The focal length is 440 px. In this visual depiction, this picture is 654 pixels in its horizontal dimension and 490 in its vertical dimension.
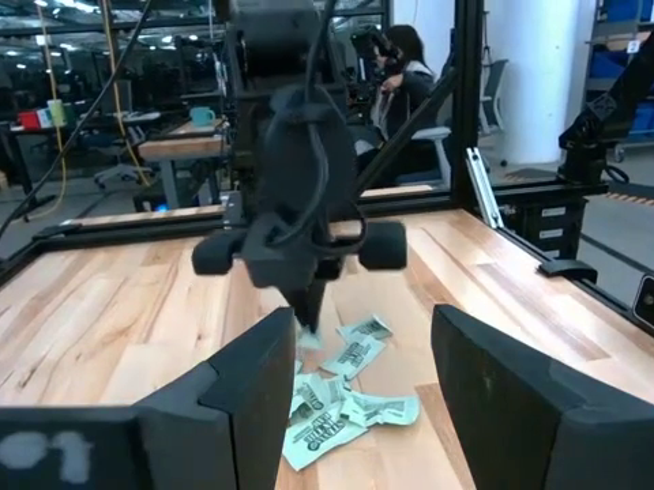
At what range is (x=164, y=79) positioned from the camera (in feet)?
13.345

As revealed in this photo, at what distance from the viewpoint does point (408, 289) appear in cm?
52.9

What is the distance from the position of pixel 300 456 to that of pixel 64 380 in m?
0.247

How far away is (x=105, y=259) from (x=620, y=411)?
0.754 m

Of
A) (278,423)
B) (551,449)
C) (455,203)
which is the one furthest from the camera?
(455,203)

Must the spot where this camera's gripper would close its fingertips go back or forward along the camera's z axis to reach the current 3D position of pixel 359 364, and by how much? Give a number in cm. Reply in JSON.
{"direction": "forward", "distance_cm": 28.4}

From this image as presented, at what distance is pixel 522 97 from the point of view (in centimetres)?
425.5

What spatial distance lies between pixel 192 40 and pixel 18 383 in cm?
423.0

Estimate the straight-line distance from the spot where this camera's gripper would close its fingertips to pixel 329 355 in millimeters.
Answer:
309

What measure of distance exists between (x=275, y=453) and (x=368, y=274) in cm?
49.4

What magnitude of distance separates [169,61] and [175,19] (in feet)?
1.185

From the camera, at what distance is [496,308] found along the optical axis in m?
0.469

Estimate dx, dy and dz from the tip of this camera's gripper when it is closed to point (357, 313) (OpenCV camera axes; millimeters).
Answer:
(23, 54, 368)

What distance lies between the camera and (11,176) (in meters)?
4.356

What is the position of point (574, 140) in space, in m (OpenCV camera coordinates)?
(0.473, -0.199, 0.839)

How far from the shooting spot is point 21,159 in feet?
13.375

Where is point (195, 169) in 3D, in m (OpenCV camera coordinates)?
(-0.693, -0.399, 2.329)

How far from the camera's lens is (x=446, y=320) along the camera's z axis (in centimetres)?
9.5

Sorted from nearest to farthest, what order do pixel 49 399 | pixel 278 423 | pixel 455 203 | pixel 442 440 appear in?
pixel 278 423 → pixel 442 440 → pixel 49 399 → pixel 455 203

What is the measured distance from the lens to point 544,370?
70 mm

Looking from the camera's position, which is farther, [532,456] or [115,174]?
[115,174]

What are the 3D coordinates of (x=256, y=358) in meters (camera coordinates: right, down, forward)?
(-0.012, 0.020, 0.076)

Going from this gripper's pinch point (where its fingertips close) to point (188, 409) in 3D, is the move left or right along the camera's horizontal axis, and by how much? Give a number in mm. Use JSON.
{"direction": "left", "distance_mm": 29}

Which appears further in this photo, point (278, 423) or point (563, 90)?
point (563, 90)

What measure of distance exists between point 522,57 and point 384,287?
441.5cm

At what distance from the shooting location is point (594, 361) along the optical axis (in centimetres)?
36.9

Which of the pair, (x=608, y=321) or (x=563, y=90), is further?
(x=563, y=90)
